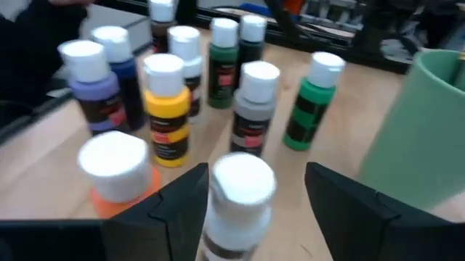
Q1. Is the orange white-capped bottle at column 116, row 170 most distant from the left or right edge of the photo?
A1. Right.

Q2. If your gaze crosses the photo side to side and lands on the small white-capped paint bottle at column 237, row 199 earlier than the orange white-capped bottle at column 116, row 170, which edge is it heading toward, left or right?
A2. Left.

